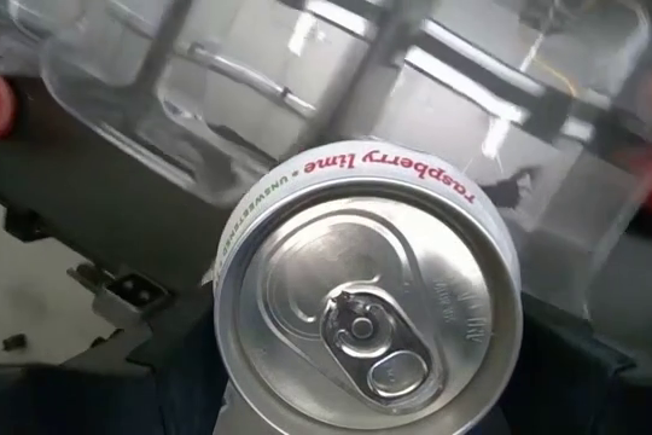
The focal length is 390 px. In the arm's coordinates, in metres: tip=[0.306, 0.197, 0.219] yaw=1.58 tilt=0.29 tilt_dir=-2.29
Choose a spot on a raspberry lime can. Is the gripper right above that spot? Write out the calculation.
Raspberry lime can: at (368, 306)
Where the gripper would land: (358, 287)
Error right in the picture ≈ 0.006 m
Error up in the picture ≈ 0.009 m, ignoring height (the point only appears below the landing spot because of the viewpoint)
Picture right, in the arm's axes = (cos(yaw), sin(yaw)) = (cos(1.58), sin(1.58)) = (-0.009, 1.000)
Picture up, in the arm's axes = (-sin(yaw), cos(yaw)) = (-1.000, -0.009)
Move = error right × picture right + error up × picture up = 0.006 × (-0.009, 1.000) + 0.009 × (-1.000, -0.009) = (-0.009, 0.006) m
New position = tip + move = (0.306, 0.197) + (-0.009, 0.006) = (0.297, 0.203) m
Distance to move = √((-0.009)² + 0.006²) = 0.011 m
Lined up (within 0.02 m)? 0.011 < 0.02, so yes
